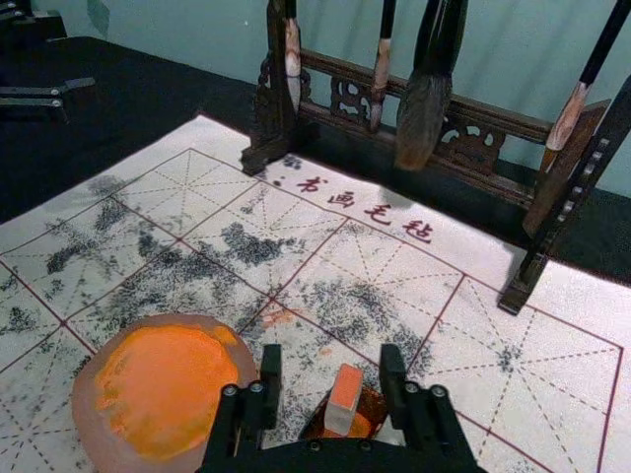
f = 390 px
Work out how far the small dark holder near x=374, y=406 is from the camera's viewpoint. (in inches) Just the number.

7.0

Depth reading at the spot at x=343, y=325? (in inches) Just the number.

9.9

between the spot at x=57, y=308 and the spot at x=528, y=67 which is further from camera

spot at x=528, y=67

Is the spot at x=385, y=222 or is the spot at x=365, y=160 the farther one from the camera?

spot at x=365, y=160

